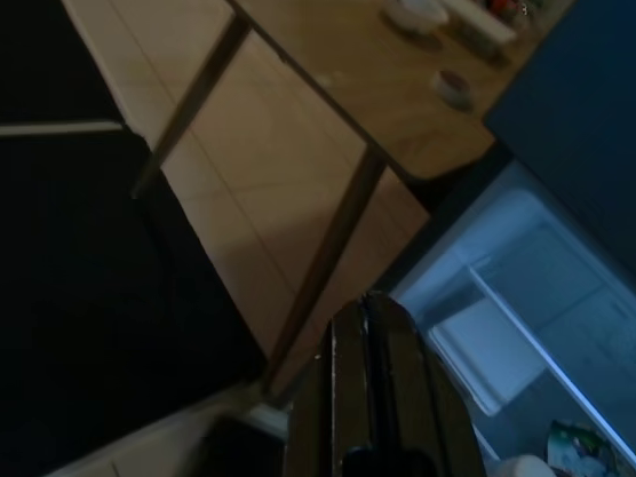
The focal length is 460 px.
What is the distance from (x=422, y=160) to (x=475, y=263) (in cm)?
14.4

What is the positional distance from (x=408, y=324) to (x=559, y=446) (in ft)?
1.963

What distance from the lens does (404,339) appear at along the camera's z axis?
89mm

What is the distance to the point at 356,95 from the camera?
620 millimetres

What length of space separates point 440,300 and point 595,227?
0.282 metres

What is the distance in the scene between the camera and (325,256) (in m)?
0.811

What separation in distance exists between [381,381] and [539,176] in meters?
0.335

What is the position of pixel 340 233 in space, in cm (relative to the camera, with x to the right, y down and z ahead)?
(3.7, -0.8, 77.9)

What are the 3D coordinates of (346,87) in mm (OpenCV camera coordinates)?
(38, -206, 624)

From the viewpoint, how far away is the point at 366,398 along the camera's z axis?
0.075 m

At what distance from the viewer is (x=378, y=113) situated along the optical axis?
2.012 feet

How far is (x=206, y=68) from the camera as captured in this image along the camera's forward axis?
929mm

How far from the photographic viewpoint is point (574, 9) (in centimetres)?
31.2

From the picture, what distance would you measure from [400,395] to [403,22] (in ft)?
2.775

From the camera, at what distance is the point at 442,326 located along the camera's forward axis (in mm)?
607

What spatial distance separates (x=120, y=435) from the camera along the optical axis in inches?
36.95

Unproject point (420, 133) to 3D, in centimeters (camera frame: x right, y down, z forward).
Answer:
(13.8, -14.2, 61.9)
